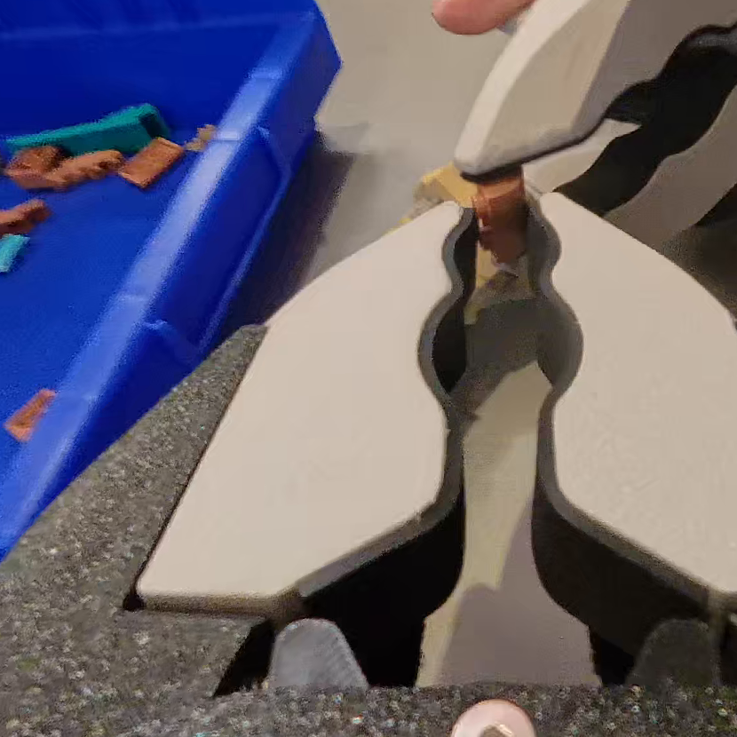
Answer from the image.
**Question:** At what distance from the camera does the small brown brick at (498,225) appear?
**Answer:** 132 millimeters

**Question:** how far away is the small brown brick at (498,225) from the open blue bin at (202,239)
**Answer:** 116 millimeters

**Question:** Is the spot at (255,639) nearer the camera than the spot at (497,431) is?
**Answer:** Yes

